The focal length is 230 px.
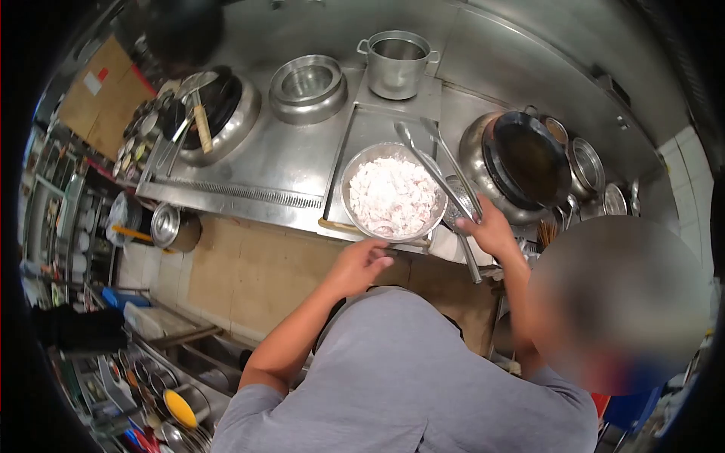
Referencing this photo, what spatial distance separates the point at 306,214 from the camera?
798mm

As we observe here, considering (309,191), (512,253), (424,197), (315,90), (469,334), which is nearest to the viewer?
(512,253)

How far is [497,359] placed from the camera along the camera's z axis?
124.7 centimetres

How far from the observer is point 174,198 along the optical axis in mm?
795

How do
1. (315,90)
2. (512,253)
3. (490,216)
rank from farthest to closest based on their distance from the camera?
(315,90)
(490,216)
(512,253)

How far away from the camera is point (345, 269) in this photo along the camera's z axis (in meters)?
0.436

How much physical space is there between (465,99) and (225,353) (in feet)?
6.849

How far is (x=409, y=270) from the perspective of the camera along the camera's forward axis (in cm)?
152.6

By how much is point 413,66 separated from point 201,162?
3.489ft

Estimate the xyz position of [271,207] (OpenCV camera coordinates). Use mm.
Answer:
(-371, -58, 788)

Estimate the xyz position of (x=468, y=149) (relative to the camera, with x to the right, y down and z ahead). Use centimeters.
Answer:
(40.6, -32.2, 91.1)

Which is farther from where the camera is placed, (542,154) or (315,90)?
(315,90)

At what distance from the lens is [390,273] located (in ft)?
4.973

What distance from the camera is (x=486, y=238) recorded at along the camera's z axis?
402 millimetres

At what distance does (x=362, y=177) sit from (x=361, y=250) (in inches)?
14.20

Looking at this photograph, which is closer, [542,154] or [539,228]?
[542,154]

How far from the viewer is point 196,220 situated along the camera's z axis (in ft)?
4.564

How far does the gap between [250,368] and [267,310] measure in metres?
1.245

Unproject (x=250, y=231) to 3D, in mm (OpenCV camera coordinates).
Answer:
(-881, 53, 1489)

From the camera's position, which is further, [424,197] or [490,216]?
[424,197]

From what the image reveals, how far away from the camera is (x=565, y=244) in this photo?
0.822 metres

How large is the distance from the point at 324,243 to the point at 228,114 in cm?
99.7

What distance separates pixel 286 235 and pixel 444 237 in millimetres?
1144
